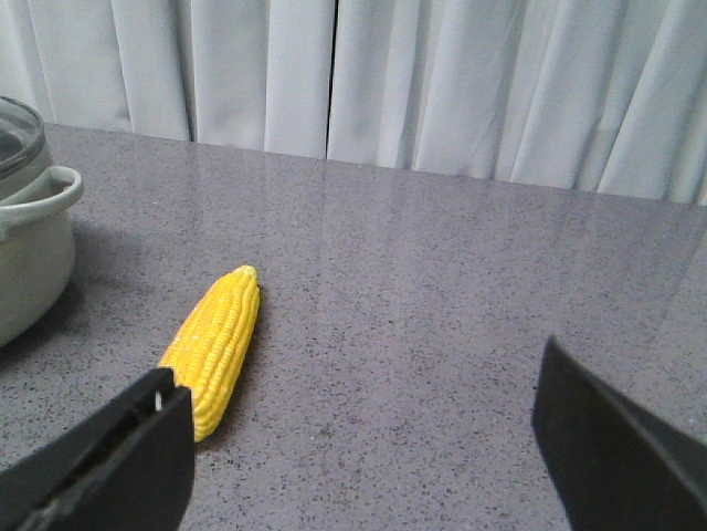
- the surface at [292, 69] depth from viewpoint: 74cm
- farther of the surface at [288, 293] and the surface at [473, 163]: the surface at [473, 163]
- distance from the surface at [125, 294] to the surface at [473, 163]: 51cm
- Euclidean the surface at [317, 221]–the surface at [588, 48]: 40cm
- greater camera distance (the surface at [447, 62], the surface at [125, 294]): the surface at [447, 62]
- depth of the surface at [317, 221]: 63cm
